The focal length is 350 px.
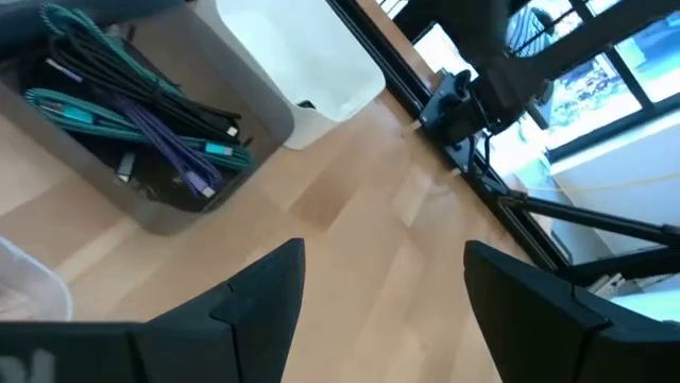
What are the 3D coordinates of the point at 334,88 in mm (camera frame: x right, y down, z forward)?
(-12, -141, 458)

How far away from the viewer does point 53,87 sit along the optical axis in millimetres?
252

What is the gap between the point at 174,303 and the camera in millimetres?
266

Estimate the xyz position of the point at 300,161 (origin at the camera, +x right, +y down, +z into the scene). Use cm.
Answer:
(-5.0, -3.9, 39.8)

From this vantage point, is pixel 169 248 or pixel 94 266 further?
pixel 169 248

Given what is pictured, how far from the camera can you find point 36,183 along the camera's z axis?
240mm

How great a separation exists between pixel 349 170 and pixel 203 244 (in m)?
0.21

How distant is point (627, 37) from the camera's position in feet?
1.36

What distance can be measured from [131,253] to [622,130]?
12.429 feet

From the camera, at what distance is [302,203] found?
1.235 ft

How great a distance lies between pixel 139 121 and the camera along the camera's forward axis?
0.26 metres

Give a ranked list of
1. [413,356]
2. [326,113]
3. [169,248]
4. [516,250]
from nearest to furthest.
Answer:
[169,248] < [413,356] < [326,113] < [516,250]

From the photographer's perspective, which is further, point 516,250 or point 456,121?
point 516,250

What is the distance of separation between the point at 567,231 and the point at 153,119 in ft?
10.22

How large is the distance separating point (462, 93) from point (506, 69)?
0.15 metres

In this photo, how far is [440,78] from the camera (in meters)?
0.68

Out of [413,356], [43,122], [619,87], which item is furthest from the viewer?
[619,87]

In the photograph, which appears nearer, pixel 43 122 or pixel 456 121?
pixel 43 122

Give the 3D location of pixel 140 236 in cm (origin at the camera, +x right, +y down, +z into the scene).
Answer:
(-15.9, 3.3, 26.8)

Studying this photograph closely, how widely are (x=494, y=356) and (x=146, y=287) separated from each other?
25.5 cm

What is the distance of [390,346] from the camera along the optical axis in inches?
14.80

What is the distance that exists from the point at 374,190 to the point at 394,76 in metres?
0.22

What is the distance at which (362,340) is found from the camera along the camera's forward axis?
356 millimetres
